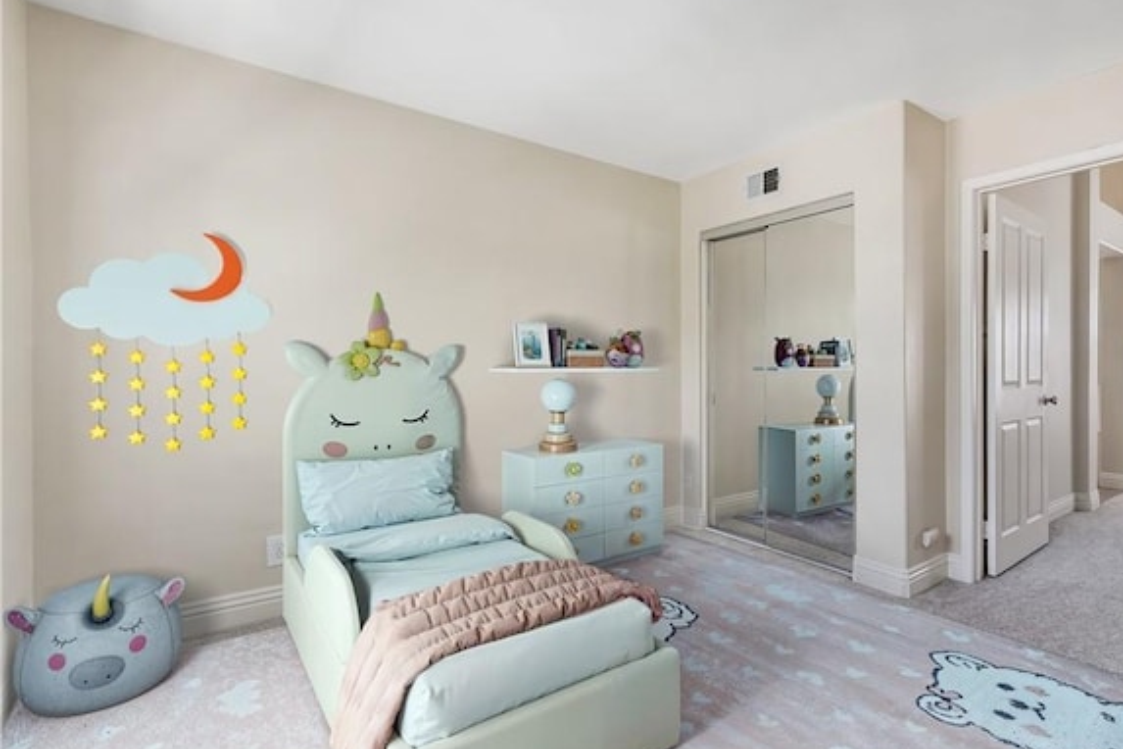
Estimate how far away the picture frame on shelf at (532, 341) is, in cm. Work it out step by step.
Edge pixels: (532, 321), (532, 367)
Actual size ≈ 26.4 cm
Apparent size = 367 - 321 = 46 px
Focal length ≈ 590 px
Distance = focal length × actual size / apparent size = 590 × 26.4 / 46 = 338.6 cm
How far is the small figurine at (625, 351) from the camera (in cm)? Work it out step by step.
Edge pixels: (605, 352), (644, 352)
Actual size ≈ 25.0 cm
Apparent size = 644 - 605 = 39 px
Distance = focal length × actual size / apparent size = 590 × 25.0 / 39 = 378.2 cm
